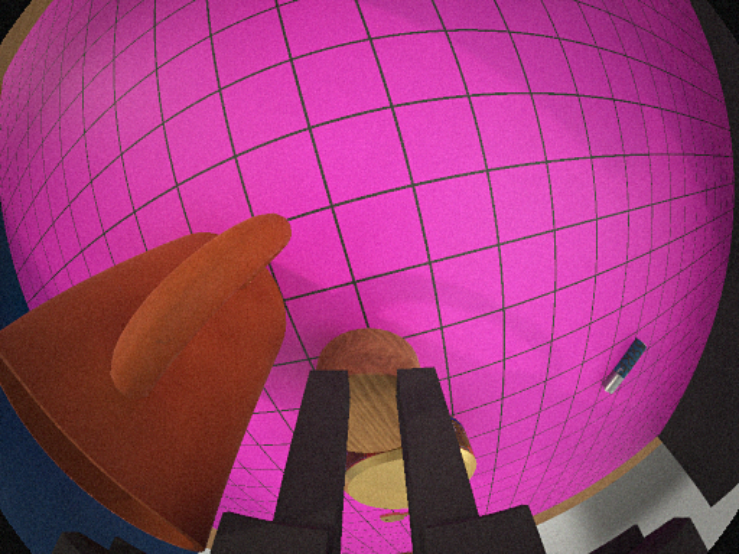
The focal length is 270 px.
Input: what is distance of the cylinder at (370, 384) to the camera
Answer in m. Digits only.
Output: 0.098
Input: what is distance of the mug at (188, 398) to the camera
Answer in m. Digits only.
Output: 0.048
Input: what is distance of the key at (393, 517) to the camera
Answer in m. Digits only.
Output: 0.207
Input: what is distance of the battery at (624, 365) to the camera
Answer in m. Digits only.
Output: 0.143
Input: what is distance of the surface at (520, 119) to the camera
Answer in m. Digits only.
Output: 0.097
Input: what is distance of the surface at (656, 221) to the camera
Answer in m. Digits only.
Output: 0.113
